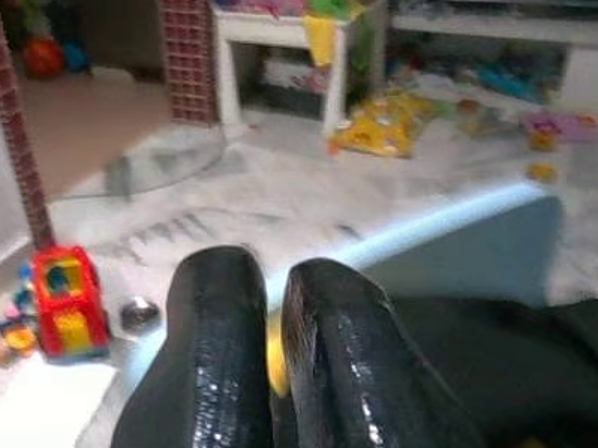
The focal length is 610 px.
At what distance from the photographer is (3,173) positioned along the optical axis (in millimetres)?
1243

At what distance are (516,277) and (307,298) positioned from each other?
465 mm

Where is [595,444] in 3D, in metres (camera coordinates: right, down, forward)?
(0.104, 0.078, 0.223)

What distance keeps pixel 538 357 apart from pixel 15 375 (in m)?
1.080

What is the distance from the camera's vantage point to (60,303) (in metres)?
1.092

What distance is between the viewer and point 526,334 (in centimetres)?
25.2

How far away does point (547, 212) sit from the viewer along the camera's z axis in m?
0.507

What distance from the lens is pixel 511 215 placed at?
484 millimetres

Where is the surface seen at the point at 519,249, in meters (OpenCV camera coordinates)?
(0.172, 0.021, 0.501)

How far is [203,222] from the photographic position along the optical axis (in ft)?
4.959

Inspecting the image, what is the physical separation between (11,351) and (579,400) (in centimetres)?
113.6

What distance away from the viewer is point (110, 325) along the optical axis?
1.184 metres

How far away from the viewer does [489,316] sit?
263 millimetres

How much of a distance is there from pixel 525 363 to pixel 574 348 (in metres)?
0.031

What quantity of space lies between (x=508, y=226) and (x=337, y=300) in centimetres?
43.8

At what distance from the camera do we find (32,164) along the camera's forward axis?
127.9 cm

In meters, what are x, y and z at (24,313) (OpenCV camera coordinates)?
(-0.556, 0.183, 1.182)

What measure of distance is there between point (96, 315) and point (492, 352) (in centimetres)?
98.4
